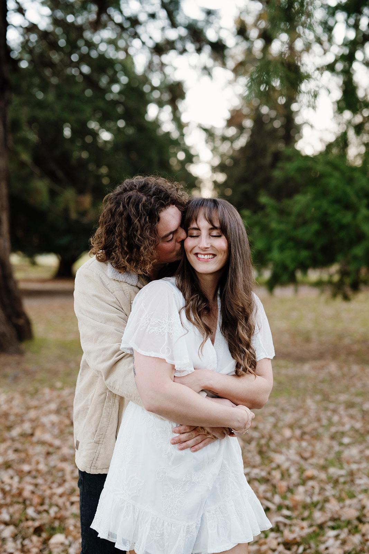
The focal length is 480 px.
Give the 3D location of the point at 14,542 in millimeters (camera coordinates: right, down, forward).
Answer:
(-1265, 1975, 3580)

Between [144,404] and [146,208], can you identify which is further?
[146,208]

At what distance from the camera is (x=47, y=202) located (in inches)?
648

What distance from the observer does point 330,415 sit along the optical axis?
6406 mm

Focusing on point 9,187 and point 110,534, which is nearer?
point 110,534

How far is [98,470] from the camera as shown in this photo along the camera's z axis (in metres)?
2.24

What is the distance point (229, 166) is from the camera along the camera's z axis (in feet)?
66.9

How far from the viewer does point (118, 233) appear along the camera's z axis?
7.23ft

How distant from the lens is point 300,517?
3967 millimetres

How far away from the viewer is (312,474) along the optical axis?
468cm

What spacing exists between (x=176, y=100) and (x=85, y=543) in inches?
379

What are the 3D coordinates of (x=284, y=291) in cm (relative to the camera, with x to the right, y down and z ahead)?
(506, 72, 2422)

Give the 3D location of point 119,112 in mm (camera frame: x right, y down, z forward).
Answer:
(-2562, -6431, 18828)

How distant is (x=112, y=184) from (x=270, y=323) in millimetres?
8522

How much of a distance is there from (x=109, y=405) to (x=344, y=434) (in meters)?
4.40

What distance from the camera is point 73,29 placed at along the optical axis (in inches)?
378

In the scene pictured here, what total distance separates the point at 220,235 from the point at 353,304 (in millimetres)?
17728

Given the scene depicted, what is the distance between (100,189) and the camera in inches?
806

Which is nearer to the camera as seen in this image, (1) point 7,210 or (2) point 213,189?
(1) point 7,210

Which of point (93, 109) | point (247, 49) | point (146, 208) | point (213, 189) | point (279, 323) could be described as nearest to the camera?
point (146, 208)

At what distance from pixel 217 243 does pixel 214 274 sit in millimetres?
172

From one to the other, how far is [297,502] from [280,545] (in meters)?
0.63

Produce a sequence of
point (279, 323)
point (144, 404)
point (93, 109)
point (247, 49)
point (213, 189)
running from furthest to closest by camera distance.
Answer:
1. point (213, 189)
2. point (93, 109)
3. point (279, 323)
4. point (247, 49)
5. point (144, 404)
